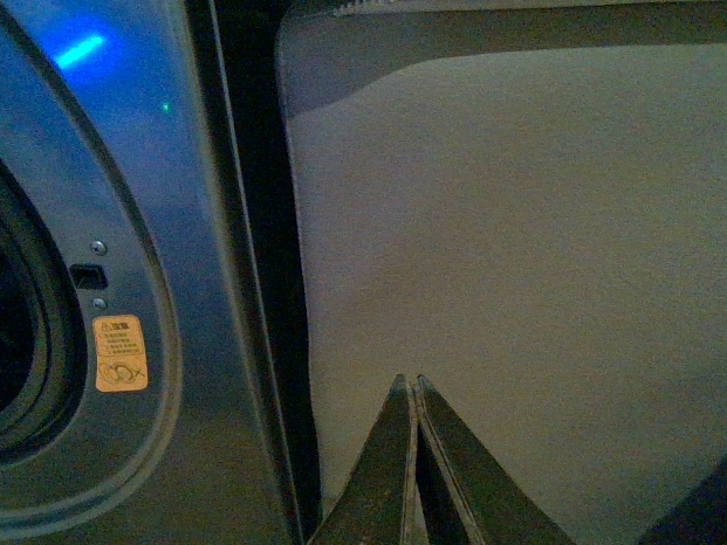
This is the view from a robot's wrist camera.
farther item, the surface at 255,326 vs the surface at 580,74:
The surface at 255,326.
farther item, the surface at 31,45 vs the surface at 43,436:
The surface at 43,436.
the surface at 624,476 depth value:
35.3cm.
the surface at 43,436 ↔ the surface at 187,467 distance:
11.4cm.
